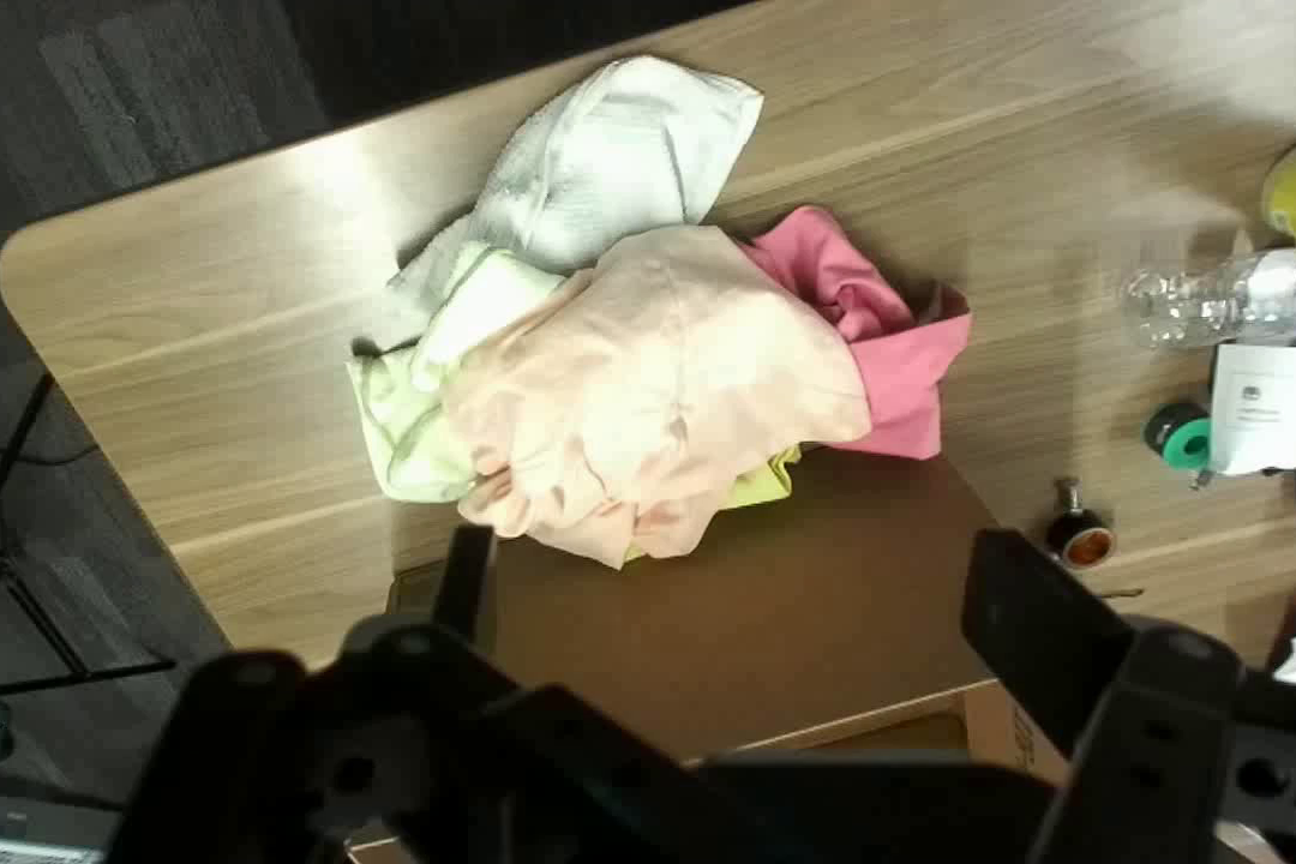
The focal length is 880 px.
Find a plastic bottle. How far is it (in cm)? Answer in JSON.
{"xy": [1260, 298], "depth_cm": 63.3}
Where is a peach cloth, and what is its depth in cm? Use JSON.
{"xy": [673, 370], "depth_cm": 57.2}
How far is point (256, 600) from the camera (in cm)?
78.4
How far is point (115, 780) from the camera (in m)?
1.993
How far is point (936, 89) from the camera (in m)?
0.589
